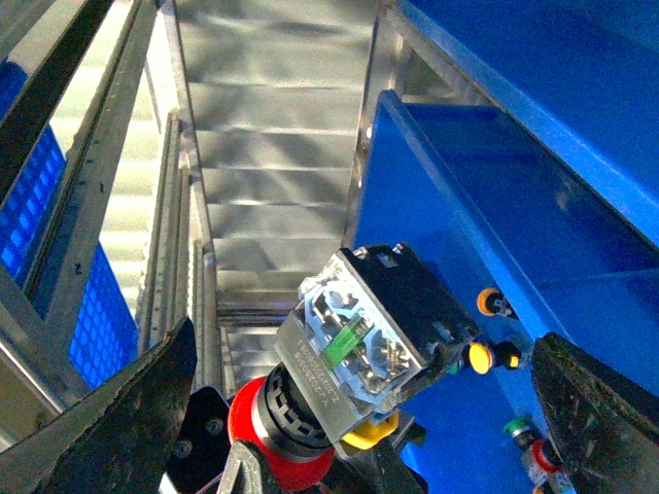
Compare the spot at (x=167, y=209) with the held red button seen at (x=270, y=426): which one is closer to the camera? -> the held red button seen at (x=270, y=426)
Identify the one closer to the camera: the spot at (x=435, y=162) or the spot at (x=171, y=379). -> the spot at (x=171, y=379)
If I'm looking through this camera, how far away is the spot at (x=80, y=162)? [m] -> 0.44 m
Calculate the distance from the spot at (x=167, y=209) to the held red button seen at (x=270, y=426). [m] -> 0.77 m
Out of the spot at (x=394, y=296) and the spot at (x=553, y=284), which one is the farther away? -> the spot at (x=553, y=284)
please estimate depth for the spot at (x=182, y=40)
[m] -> 1.01 m
